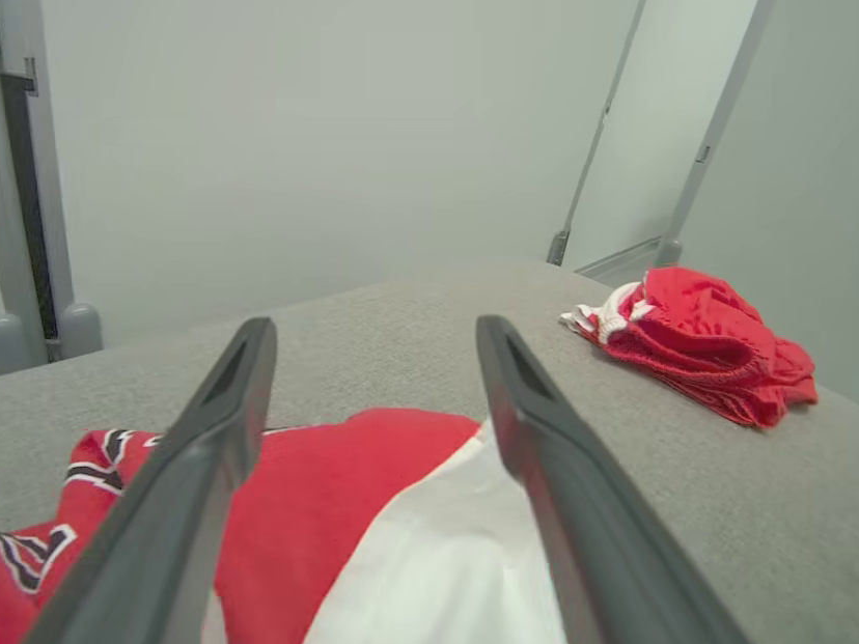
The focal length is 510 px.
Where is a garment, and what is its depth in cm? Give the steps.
Position in the image: (674, 326)
Endpoints: (615, 290), (817, 399)
Apparent span = √((817 - 615)² + (399 - 290)²) = 230 px
Physical span ≈ 17.0 cm
Distance from the camera = focal length · physical span / apparent span = 510 · 17.0 / 230 = 37.7 cm
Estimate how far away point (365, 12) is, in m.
0.663
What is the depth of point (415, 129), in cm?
82.0
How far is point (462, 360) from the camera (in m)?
0.355
